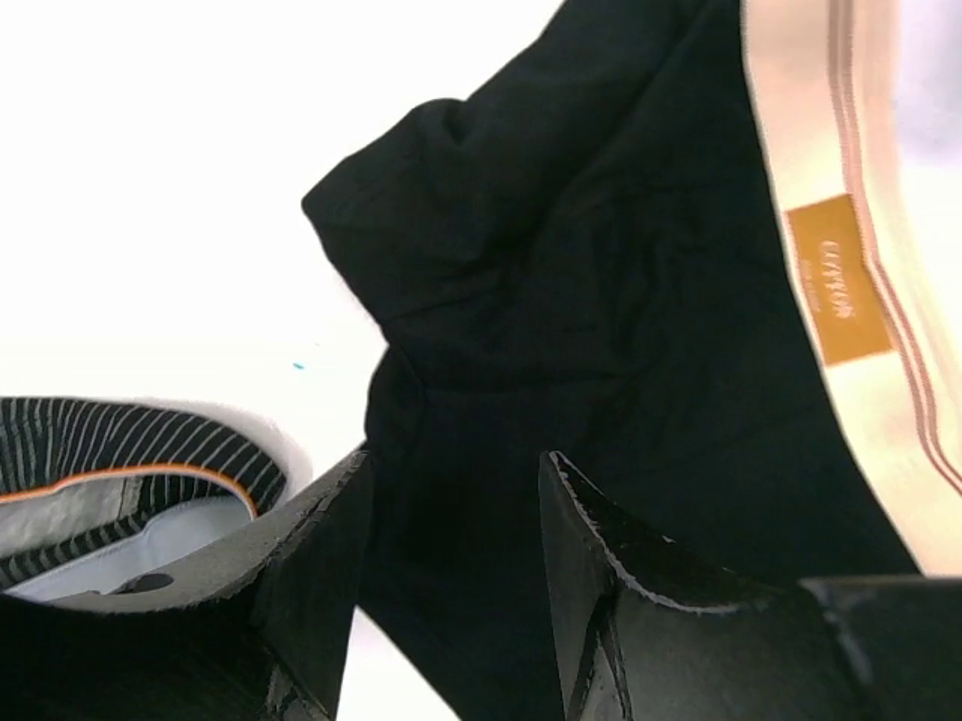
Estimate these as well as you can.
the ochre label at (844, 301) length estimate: 2.2 in
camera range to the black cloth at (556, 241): 8.0 in
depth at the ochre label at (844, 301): 8.1 in
